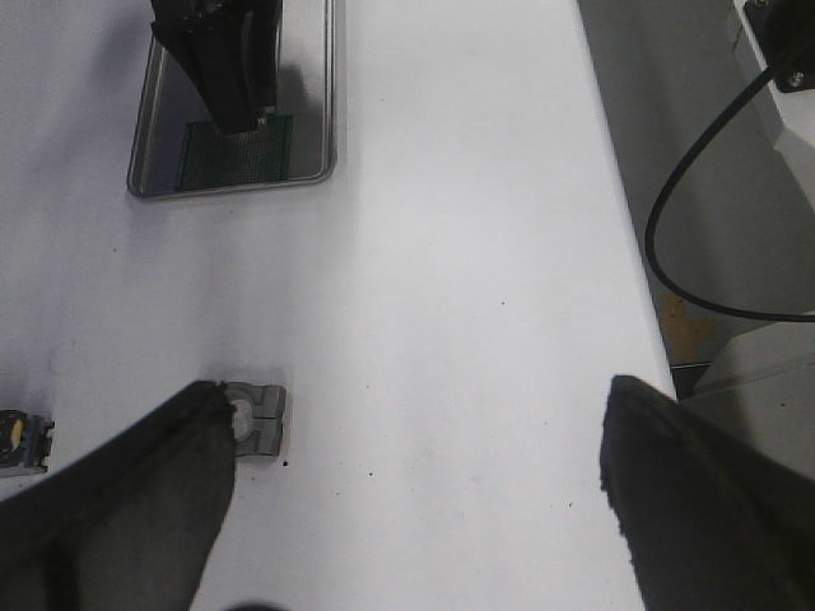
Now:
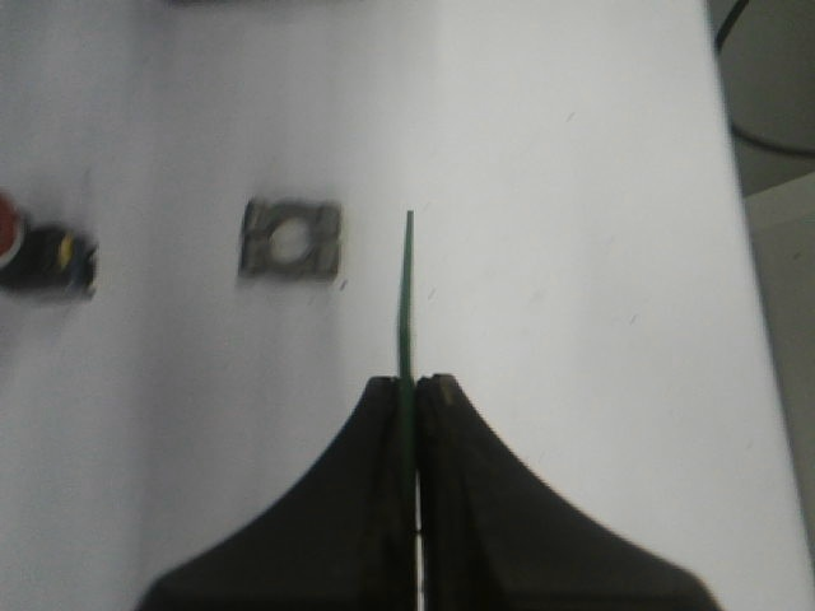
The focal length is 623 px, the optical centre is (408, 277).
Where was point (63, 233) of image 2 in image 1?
[17, 416]
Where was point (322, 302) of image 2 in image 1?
[262, 483]
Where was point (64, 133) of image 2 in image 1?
[35, 314]
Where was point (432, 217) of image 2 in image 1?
[372, 396]
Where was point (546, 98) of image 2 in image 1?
[482, 281]
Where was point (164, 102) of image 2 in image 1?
[131, 284]
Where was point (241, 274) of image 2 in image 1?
hidden
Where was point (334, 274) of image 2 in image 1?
[274, 455]
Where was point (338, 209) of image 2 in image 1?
[281, 390]
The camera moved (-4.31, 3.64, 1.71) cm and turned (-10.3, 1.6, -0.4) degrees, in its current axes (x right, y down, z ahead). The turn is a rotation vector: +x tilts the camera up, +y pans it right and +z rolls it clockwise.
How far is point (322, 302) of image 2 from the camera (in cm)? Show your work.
In image 1: (262, 483)
Lens distortion: small
Corrected for the turn = (262, 483) rotated by (10.3, -1.6, 0.4) degrees = (249, 364)
Shift in x = 249 − 322 = -73 px
Pixels from centre = 249 − 408 = -159 px
Depth = (focal length × move right − pixels from centre × move ahead) / shift = (623 × (-4.31) − (-159) × 1.71) / (-73) = (-2685.13 − (-271.89)) / (-73) = -2413.24 / (-73) = 33.1 cm
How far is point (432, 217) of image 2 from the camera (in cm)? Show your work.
In image 1: (372, 396)
Lens distortion: small
Corrected for the turn = (372, 396) rotated by (10.3, -1.6, 0.4) degrees = (355, 282)
Shift in x = 355 − 432 = -77 px
Pixels from centre = 355 − 408 = -53 px
Depth = (focal length × move right − pixels from centre × move ahead) / shift = (623 × (-4.31) − (-53) × 1.71) / (-77) = (-2685.13 − (-90.63)) / (-77) = -2594.5 / (-77) = 33.7 cm
